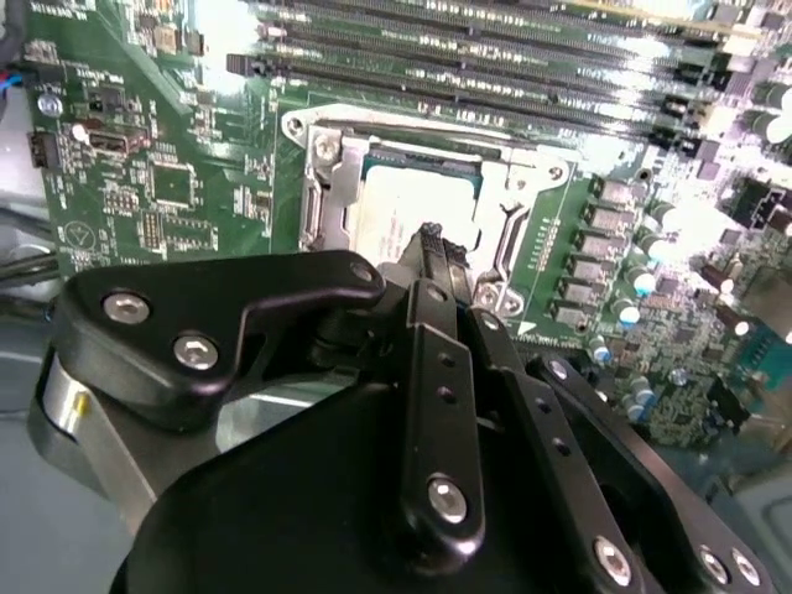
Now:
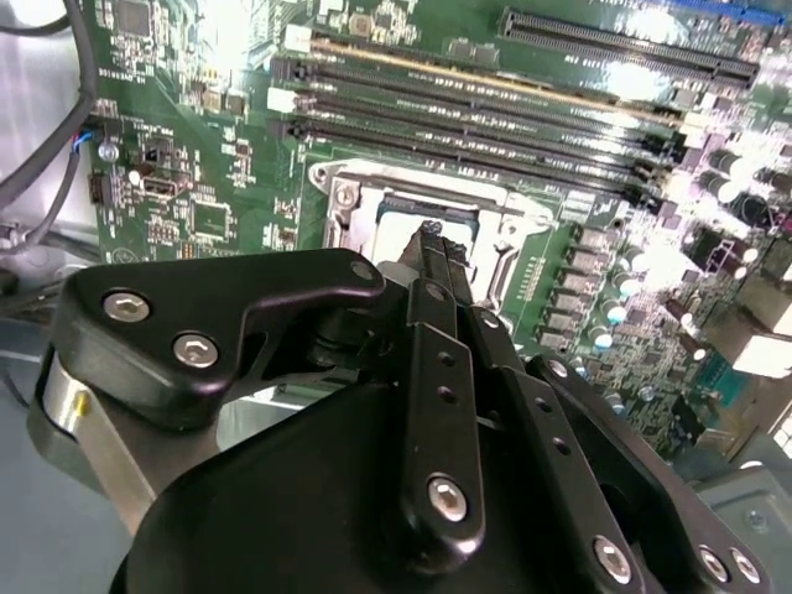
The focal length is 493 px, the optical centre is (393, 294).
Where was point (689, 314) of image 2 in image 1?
[730, 281]
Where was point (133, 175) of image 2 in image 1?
[77, 129]
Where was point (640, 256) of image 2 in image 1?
[671, 214]
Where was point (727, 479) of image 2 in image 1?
[777, 474]
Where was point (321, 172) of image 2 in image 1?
[296, 122]
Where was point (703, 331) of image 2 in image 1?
[744, 301]
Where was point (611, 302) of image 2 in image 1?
[638, 270]
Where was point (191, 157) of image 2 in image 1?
[146, 110]
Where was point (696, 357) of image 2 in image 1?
[737, 332]
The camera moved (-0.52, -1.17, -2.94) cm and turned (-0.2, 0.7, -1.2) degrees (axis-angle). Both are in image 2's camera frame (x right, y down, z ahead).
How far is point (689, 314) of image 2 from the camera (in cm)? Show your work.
Same point in image 1: (730, 281)
Lens distortion: small
With the camera's turn undone = (730, 281) rotated by (0.2, -0.7, 1.2) degrees = (721, 286)
Shift in x = 721 - 689 = 32 px
Pixels from centre = 721 - 393 = 328 px
Depth = (focal length × move right - pixels from centre × move ahead) / shift = (493 × (-0.52) - 328 × (-2.94)) / 32 = (-256.36 - (-964.32)) / 32 = 707.96 / 32 = 22.1 cm
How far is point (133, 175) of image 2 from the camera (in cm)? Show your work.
Same point in image 1: (77, 129)
Lens distortion: small
With the camera's turn undone = (77, 129) rotated by (0.2, -0.7, 1.2) degrees = (72, 119)
Shift in x = 72 - 133 = -61 px
Pixels from centre = 72 - 393 = -321 px
Depth = (focal length × move right - pixels from centre × move ahead) / shift = (493 × (-0.52) - (-321) × (-2.94)) / (-61) = (-256.36 - 943.74) / (-61) = -1200.1 / (-61) = 19.7 cm
